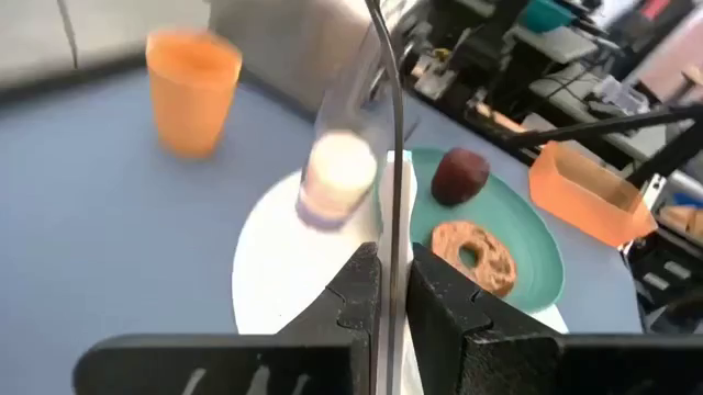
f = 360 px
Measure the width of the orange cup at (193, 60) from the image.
7.4 centimeters
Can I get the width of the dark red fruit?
6.0 centimeters
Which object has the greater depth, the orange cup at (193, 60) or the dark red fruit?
the dark red fruit
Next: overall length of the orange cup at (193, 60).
12.6 centimeters
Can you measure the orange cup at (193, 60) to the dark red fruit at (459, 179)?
32.6 centimeters
